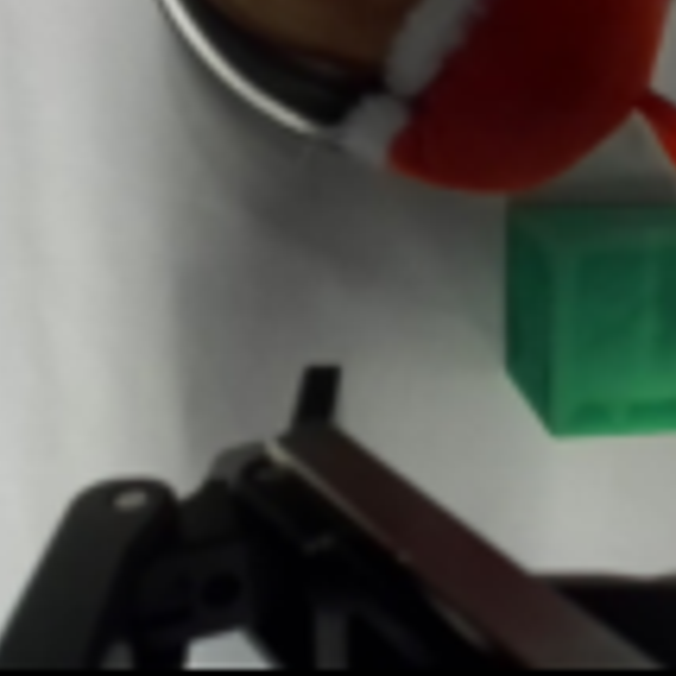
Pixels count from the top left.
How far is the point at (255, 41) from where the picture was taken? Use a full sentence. The z-distance from the camera to the point at (255, 41) is 16.8 cm.
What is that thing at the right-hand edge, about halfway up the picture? It is a green block, partly cut off by the edge of the picture.
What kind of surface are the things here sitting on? They are sitting on a plain, pale white or light grey surface.
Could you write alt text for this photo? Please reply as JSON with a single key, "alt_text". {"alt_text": "Blurry close-up of a dark robot gripper near a green block and a rounded red-and-white object beside a shiny curved rim."}
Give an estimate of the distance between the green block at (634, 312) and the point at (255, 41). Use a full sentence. The estimated distance from the point at (255, 41) to the green block at (634, 312) is 11.5 cm.
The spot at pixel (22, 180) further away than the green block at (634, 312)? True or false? true
